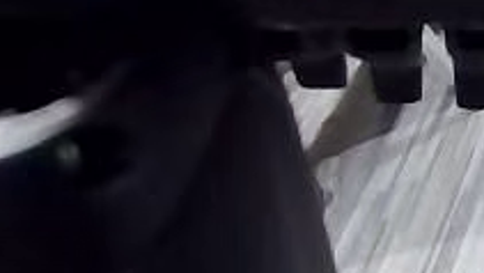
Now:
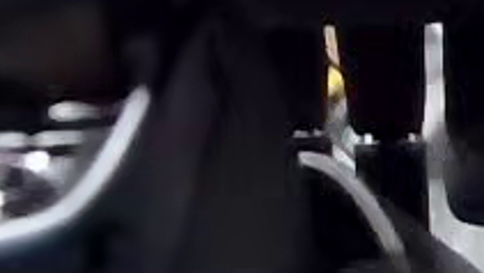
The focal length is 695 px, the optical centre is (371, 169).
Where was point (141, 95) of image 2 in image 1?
moved
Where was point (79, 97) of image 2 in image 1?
moved
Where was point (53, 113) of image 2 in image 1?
moved
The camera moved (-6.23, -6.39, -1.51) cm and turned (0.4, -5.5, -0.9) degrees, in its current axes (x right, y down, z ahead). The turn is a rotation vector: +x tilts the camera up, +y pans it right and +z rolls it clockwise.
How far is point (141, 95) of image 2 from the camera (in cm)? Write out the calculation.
Same point in image 1: it moved, so can't triangulate
Depth by eye: about 5.3 cm
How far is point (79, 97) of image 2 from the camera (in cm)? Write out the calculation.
Same point in image 1: it moved, so can't triangulate
Depth by eye: about 5.5 cm
